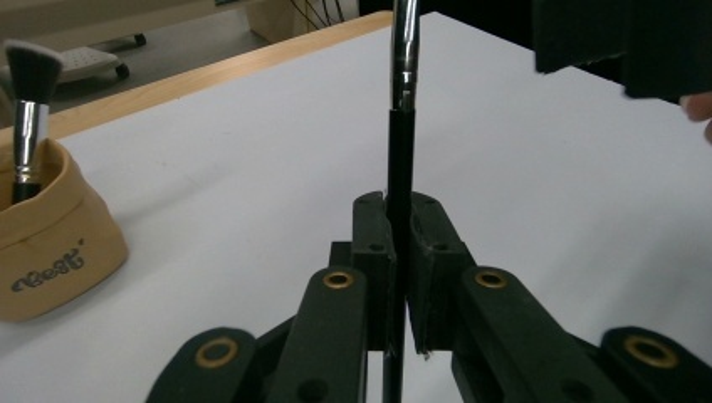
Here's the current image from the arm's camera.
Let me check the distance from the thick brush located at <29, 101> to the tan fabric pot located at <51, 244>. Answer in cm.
approximately 8.0 centimeters
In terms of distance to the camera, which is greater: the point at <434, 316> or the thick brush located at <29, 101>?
the thick brush located at <29, 101>
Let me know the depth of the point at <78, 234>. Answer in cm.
approximately 20.7 centimeters
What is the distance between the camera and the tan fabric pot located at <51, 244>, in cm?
approximately 19.7 centimeters
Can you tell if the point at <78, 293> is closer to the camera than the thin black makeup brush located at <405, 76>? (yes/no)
no
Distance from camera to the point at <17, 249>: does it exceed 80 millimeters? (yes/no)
yes
